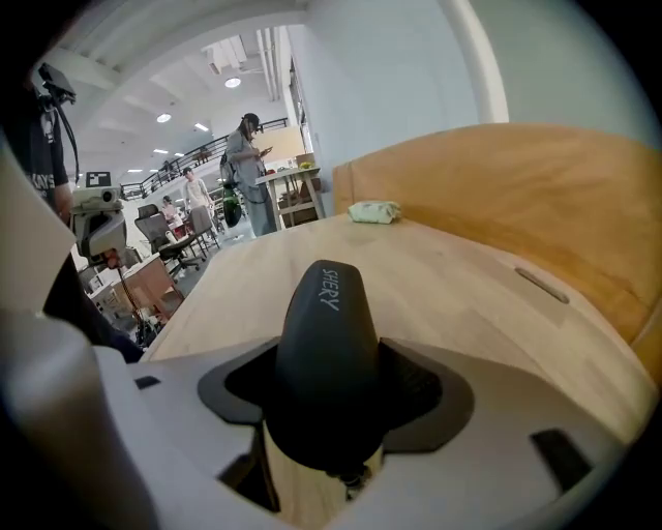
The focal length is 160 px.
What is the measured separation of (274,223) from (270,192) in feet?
1.13

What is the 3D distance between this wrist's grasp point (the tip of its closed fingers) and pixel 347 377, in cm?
3.4

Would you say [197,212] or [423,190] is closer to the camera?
[423,190]

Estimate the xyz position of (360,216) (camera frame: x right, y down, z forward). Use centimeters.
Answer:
(9.6, -16.0, 52.3)

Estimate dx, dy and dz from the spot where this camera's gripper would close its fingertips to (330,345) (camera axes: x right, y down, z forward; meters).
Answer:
(0.005, 0.000, -0.014)

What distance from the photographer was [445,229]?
1.230ft

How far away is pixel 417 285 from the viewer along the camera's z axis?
221 mm

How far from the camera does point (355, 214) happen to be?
1.750 feet

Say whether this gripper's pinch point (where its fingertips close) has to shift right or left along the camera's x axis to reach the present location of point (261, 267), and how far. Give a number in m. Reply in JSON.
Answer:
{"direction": "left", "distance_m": 0.179}

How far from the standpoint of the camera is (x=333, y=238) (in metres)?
0.46

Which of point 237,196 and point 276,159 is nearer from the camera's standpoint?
point 237,196

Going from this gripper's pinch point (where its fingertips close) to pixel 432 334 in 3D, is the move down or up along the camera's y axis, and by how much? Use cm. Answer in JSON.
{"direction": "down", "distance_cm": 2.8}

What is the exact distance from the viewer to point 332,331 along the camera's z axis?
99 millimetres

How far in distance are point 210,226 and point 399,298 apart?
3360mm

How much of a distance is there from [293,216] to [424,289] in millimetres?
2235

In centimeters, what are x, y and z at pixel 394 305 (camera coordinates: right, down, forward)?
(8.4, 5.8, 19.9)

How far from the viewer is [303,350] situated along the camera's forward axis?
0.09m

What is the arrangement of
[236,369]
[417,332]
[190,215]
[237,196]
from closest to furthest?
[236,369], [417,332], [237,196], [190,215]

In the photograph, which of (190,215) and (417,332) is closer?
(417,332)

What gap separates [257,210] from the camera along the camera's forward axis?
141.5 cm

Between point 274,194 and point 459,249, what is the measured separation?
54.76 inches

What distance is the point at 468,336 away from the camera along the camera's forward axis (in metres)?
0.13

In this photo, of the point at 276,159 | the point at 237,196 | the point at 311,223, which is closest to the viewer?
the point at 311,223

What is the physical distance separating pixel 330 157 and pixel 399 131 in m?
1.08

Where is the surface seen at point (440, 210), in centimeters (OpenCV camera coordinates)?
(30.2, -14.7, 37.6)

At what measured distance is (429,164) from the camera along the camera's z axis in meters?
0.36

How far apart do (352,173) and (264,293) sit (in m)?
0.87
